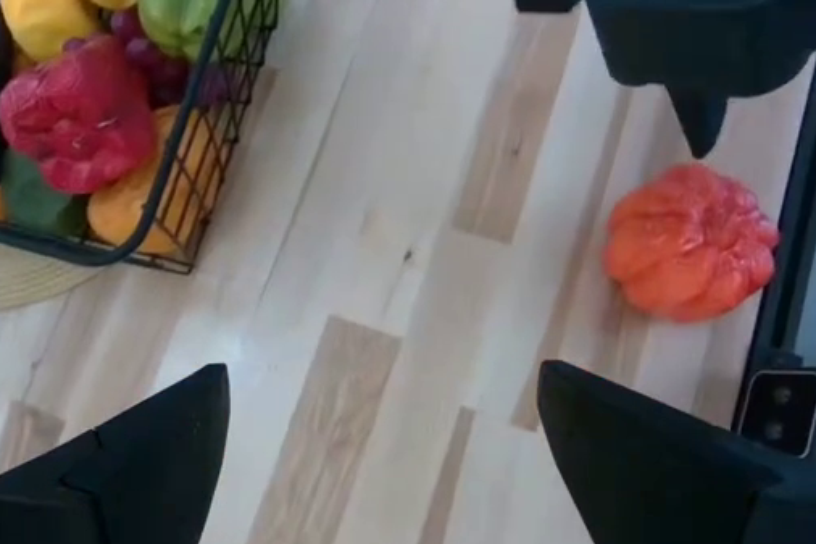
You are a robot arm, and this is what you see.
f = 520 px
If I tell a helper to swap the orange-red fruit seen at (694, 234) with the red pepper seen at (70, 107), in which direction would they carry the red pepper seen at (70, 107) across the image, right or left?
right
If you cut the picture in two and binned the half without the orange-red fruit seen at (694, 234), which half, right or left, did you bin?
left
Pulling the red pepper seen at (70, 107) toward the side edge of the photo it's farthest from: left or right?
right
